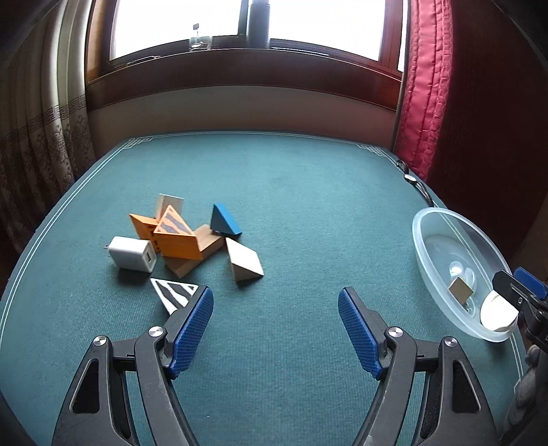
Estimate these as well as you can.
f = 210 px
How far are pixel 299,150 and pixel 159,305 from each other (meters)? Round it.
0.39 meters
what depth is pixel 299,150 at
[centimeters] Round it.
42 centimeters
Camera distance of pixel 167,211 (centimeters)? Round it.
18 centimeters
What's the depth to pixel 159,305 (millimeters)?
155 millimeters
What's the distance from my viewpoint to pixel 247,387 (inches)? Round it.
5 inches
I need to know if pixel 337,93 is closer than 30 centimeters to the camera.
No
